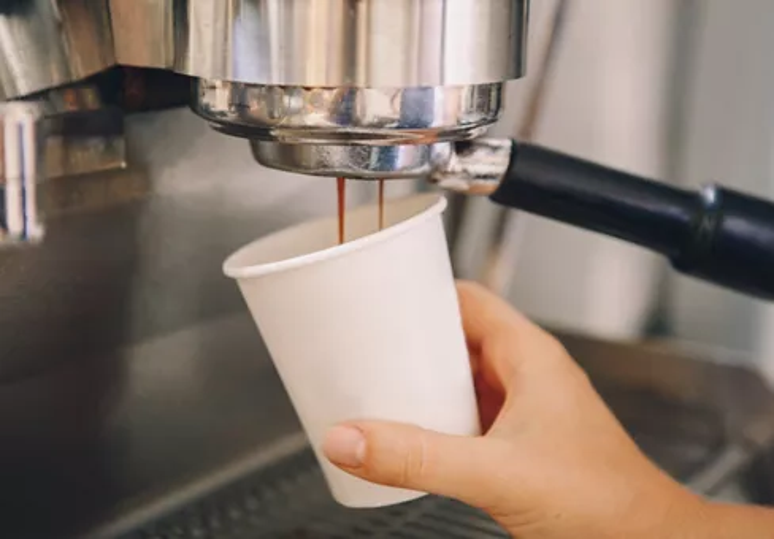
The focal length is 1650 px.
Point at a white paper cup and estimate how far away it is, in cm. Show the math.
Position in the image: (364, 328)
Edges: (329, 221), (417, 496)
Apparent size = √((417 - 329)² + (496 - 221)²) = 289 px
True size ≈ 9.8 cm
Distance from the camera = focal length · true size / apparent size = 1650 · 9.8 / 289 = 56.0 cm
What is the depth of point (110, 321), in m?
0.652
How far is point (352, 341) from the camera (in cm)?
55.3
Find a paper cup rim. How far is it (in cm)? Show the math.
Position in the image: (333, 249)
Edges: (224, 273), (444, 208)
Apparent size = √((444 - 224)² + (273 - 208)²) = 229 px
True size ≈ 7.6 cm
Distance from the camera = focal length · true size / apparent size = 1650 · 7.6 / 229 = 54.8 cm
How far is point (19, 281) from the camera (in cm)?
60.9
